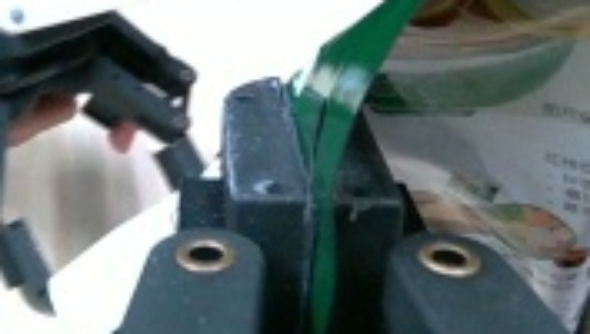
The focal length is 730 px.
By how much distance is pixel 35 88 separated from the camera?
28.4 centimetres

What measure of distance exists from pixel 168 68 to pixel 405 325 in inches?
10.12

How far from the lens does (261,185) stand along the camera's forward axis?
3.18 inches

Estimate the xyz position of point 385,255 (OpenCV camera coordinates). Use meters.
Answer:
(0.009, 0.009, 0.078)

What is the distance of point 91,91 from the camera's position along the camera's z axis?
30.0 cm

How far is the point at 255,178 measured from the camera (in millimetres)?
82

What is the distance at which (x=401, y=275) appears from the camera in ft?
0.234

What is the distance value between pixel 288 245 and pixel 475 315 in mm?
21

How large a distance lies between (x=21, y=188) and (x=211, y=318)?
368 millimetres

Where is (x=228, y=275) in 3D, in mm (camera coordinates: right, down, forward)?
(-6, 10, 68)

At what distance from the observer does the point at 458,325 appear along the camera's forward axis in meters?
0.064

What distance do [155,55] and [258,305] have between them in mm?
259

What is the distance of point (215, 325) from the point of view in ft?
0.202

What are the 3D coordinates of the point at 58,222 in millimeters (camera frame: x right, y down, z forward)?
(-127, 29, 382)

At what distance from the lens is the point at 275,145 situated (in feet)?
0.296

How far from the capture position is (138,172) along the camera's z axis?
40.8 cm
